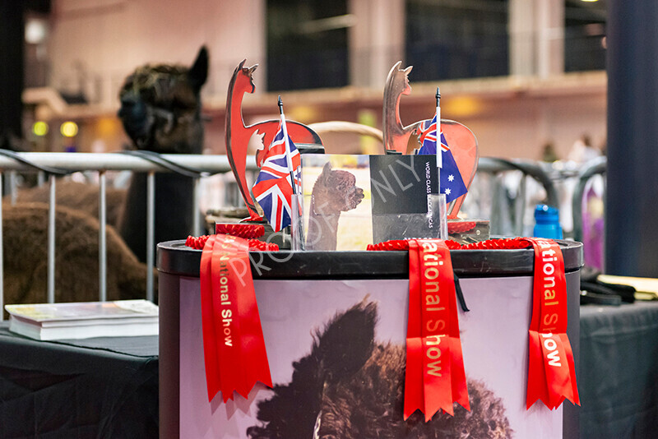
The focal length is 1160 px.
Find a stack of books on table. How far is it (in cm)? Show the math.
Pixel: (84, 320)
Edges: (10, 321), (156, 318)
Size in pixels = sqrt((156 - 10)**2 + (321 - 318)**2) = 146 px
Real size ~ 27.8 cm
Distance from the camera = focal length * real size / size in pixels = 1160 * 27.8 / 146 = 220.9 cm
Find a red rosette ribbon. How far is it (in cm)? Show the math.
Pixel: (433, 331)
Edges: (426, 239), (436, 412)
Size in pixels = sqrt((436 - 426)**2 + (412 - 239)**2) = 173 px
Real size ~ 24.5 cm
Distance from the camera = focal length * real size / size in pixels = 1160 * 24.5 / 173 = 164.3 cm
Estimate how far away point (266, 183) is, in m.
1.80
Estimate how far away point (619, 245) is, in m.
2.93
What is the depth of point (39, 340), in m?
2.13
